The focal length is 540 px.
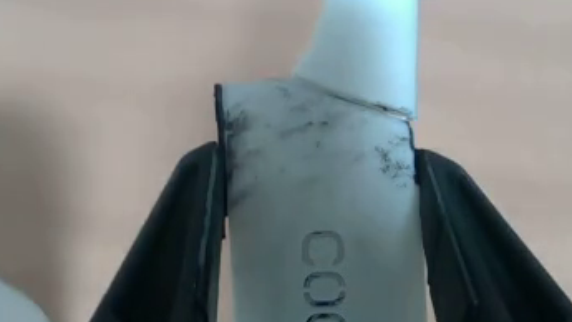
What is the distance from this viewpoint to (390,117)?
12.9 centimetres

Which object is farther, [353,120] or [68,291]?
[68,291]

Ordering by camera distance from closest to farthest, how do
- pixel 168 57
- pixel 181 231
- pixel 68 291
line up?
pixel 181 231
pixel 68 291
pixel 168 57

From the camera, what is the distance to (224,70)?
47.1 cm

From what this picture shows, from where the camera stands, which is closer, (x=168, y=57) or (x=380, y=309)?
(x=380, y=309)

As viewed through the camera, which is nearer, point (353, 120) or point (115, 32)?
point (353, 120)

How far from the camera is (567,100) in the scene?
0.462 meters

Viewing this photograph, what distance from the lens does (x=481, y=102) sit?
18.16 inches

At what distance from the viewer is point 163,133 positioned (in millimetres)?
436

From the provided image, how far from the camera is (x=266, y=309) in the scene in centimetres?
12.1

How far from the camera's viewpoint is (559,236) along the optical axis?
0.394 metres

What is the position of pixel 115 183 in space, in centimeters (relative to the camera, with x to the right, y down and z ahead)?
(-13.0, 1.7, 41.0)

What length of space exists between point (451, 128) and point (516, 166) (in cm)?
5.8

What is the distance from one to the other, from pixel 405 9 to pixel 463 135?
32.6 cm

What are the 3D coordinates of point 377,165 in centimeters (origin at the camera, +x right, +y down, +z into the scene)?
(2.1, 0.1, 12.6)

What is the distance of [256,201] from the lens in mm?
125

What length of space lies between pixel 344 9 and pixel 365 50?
0.012 meters

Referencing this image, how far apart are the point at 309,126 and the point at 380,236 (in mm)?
30

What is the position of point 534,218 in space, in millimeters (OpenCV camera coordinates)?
(184, 43, 401)

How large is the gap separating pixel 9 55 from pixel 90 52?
0.074 meters

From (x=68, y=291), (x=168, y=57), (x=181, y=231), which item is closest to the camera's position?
(x=181, y=231)

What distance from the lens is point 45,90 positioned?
0.464m
